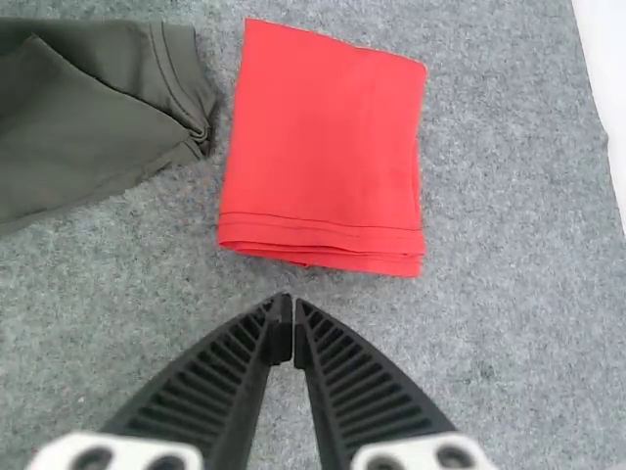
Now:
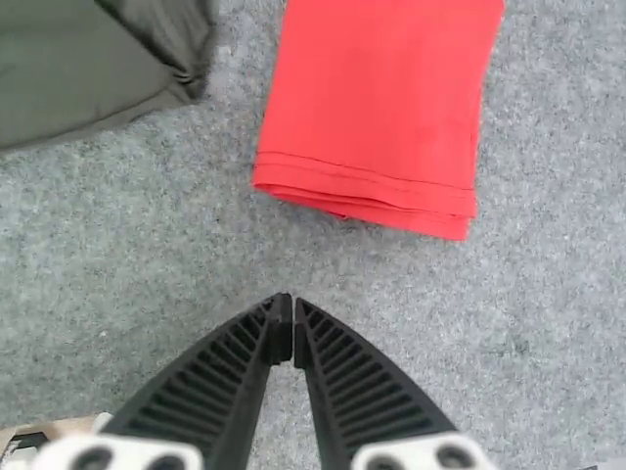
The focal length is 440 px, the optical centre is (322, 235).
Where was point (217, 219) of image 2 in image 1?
[187, 278]
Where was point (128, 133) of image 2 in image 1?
[99, 207]
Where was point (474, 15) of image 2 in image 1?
[402, 80]
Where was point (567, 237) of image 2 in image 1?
[514, 265]
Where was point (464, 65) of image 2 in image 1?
[398, 123]
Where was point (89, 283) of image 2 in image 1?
[66, 351]
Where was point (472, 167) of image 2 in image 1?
[417, 210]
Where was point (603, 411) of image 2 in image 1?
[572, 428]
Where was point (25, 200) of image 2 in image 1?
[2, 277]
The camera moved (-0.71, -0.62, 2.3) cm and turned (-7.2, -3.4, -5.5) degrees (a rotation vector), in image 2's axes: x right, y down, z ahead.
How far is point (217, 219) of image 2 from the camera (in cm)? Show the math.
Same point in image 1: (187, 278)
Lens distortion: small
Corrected for the turn = (187, 278) rotated by (7.2, 3.4, 5.5) degrees = (215, 211)
Parallax in y = 211 − 219 = -8 px, too small to triangulate
Depth ≈ 26.0 cm
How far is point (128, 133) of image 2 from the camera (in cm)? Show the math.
Same point in image 1: (99, 207)
Lens distortion: small
Corrected for the turn = (99, 207) rotated by (7.2, 3.4, 5.5) degrees = (133, 132)
Parallax in x = 133 − 128 = 5 px, too small to triangulate
Depth ≈ 24.5 cm
